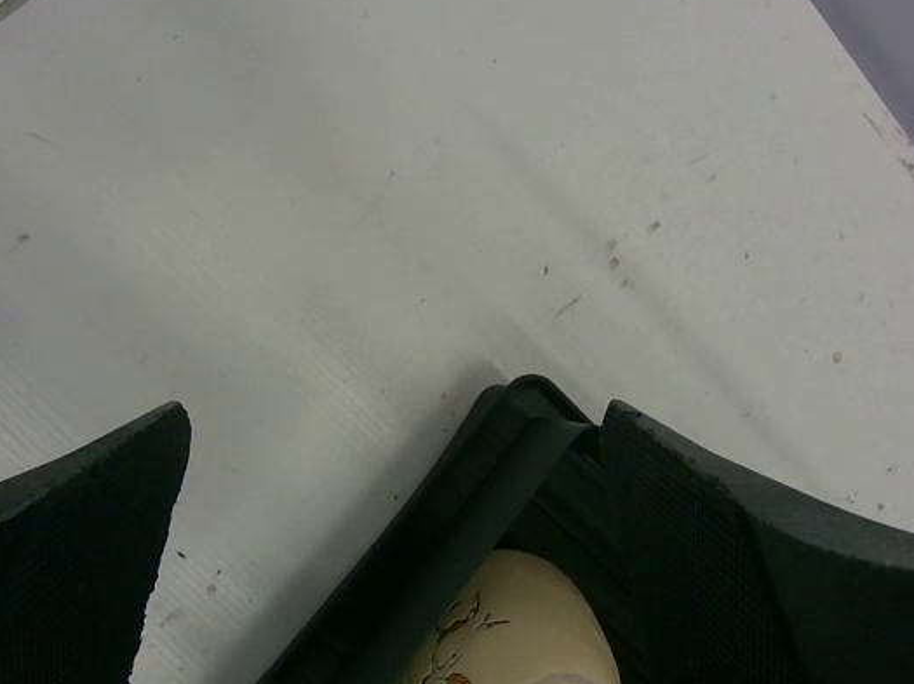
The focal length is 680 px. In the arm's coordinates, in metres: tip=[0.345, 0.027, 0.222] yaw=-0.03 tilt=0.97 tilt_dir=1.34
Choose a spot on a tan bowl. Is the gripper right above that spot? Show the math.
Tan bowl: at (509, 669)
Where the gripper would land: (286, 425)
Error right in the image ≈ 0.073 m
Error up in the image ≈ -0.088 m
Image right, in the arm's axes = (cos(yaw), sin(yaw)) = (cos(-0.03), sin(-0.03)) = (1.000, -0.030)
Image up, in the arm's axes = (-sin(yaw), cos(yaw)) = (0.030, 1.000)
Move = error right × image right + error up × image up = 0.073 × (1.000, -0.030) + (-0.088) × (0.030, 1.000) = (0.070, -0.090) m
Target = tip + move = (0.345, 0.027) + (0.070, -0.090) = (0.415, -0.063) m
Length of the move = √(0.070² + (-0.090)²) = 0.114 m
Lined up (within 0.02 m)? 0.114 ≥ 0.02, so no
